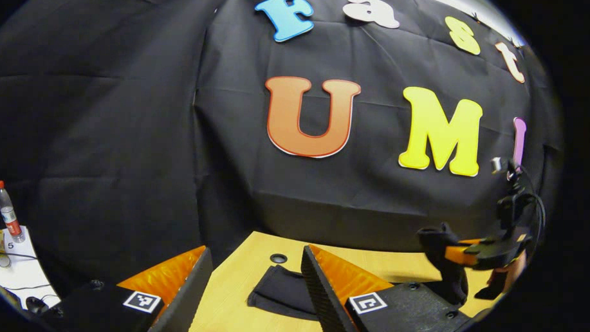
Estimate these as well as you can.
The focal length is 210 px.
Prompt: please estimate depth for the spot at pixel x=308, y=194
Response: around 65 centimetres

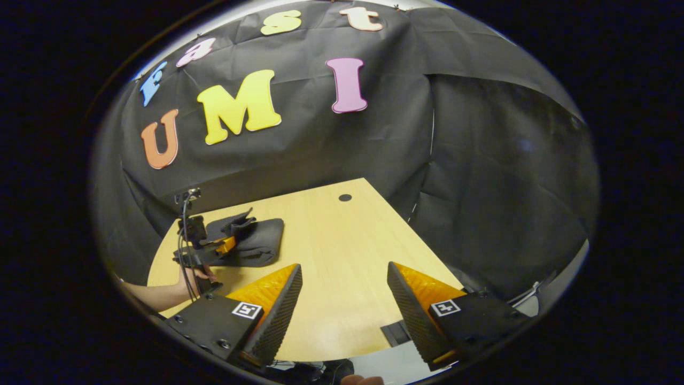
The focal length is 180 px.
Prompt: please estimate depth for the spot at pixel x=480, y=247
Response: around 75 centimetres

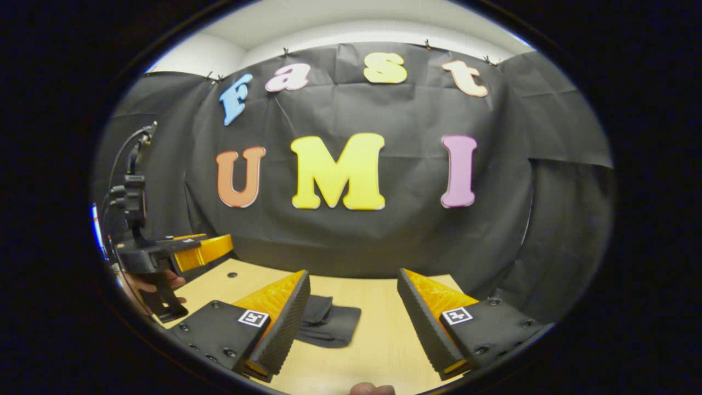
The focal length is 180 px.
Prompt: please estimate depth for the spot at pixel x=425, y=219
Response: around 62 centimetres

